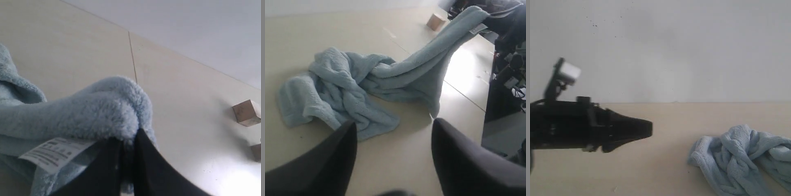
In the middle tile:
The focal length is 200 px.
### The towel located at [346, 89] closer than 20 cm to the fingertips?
no

